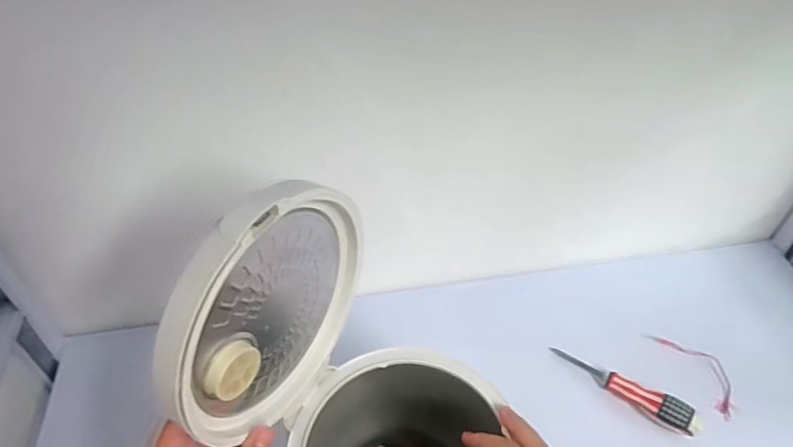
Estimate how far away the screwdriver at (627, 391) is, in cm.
68.9
